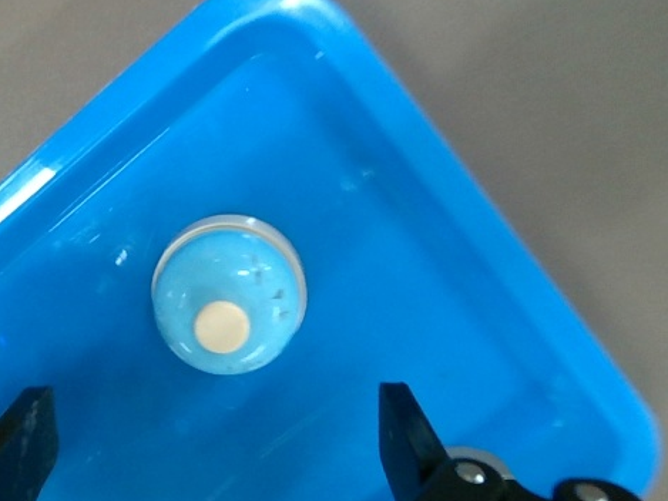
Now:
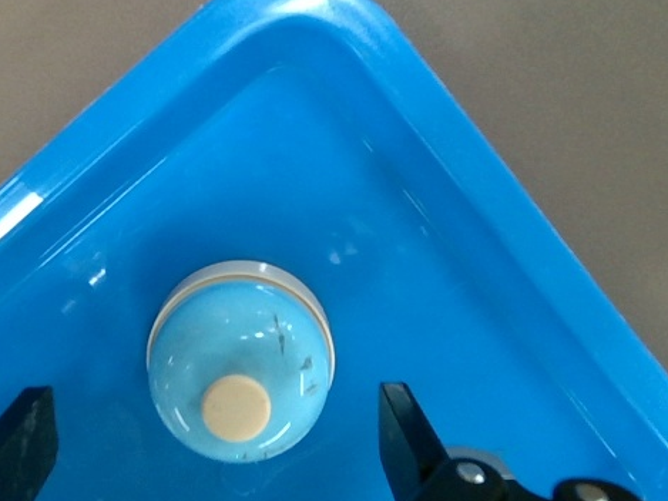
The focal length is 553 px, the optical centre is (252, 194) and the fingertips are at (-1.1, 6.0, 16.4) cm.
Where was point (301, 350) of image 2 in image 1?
[274, 284]
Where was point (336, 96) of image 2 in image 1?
[309, 79]
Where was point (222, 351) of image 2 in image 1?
[210, 282]
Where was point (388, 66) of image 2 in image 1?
[346, 56]
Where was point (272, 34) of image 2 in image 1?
[253, 29]
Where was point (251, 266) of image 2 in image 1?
[239, 219]
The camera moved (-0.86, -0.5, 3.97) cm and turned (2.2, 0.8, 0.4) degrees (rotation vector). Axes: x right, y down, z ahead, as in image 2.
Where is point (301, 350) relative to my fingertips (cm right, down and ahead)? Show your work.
Match in image 1: (274, 284)
Lens distortion: small
With the camera's turn undone = (274, 284) rotated by (-2.2, -0.8, -0.4) degrees = (267, 306)
Parallax in y = 306 - 350 = -44 px
Pixels from centre = 306 - 194 = 112 px
Depth = (focal length * move down - pixels from centre * move ahead) / parallax = (553 * (-0.5) - 112 * 3.97) / (-44) = (-276.5 - 444.64) / (-44) = -721.14 / (-44) = 16.4 cm
Right of the camera = (x - centre x) * depth / focal length = (301 - 252) * 16.4 / 553 = 1.5 cm
Down from the camera = (y - centre y) * depth / focal length = (350 - 194) * 16.4 / 553 = 4.6 cm
Offset = (right, down, depth) - fingertips = (1.5, 4.6, 16.4) - (-1.1, 6.0, 16.4) = (2.6, -1.4, 0.0) cm
Between the fingers? maybe
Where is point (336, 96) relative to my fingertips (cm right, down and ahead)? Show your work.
Match in image 1: (309, 79)
Lens distortion: small
With the camera's turn undone = (309, 79) rotated by (-2.2, -0.8, -0.4) degrees = (300, 101)
Parallax in x = 300 - 336 = -36 px
Pixels from centre = 300 - 252 = 48 px
Depth = (focal length * move right - pixels from centre * move ahead) / parallax = (553 * (-0.86) - 48 * 3.97) / (-36) = (-475.58 - 190.56) / (-36) = -666.14 / (-36) = 18.5 cm
Right of the camera = (x - centre x) * depth / focal length = (336 - 252) * 18.5 / 553 = 2.8 cm
Down from the camera = (y - centre y) * depth / focal length = (96 - 194) * 18.5 / 553 = -3.3 cm
Offset = (right, down, depth) - fingertips = (2.8, -3.3, 18.5) - (-1.1, 6.0, 16.4) = (3.9, -9.3, 2.1) cm
Between the fingers? no
